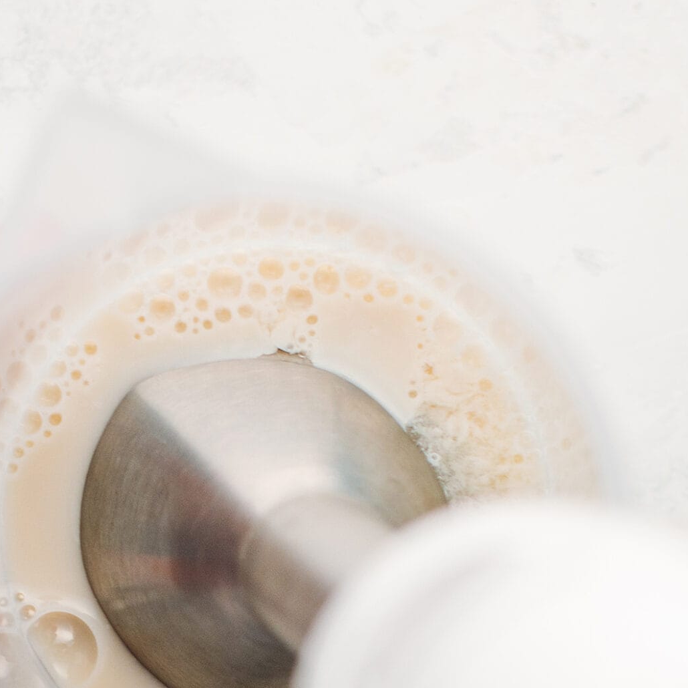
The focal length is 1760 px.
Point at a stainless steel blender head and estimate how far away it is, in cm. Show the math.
Pixel: (240, 519)
Opposite edges: (139, 659), (340, 379)
Apparent span = sqrt((340 - 139)^2 + (659 - 379)^2) = 345 px
Actual span: about 4.8 cm
Depth = focal length * actual span / apparent span = 1760 * 4.8 / 345 = 24.5 cm
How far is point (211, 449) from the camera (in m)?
0.242
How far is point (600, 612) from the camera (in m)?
0.153
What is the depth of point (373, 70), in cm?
33.3
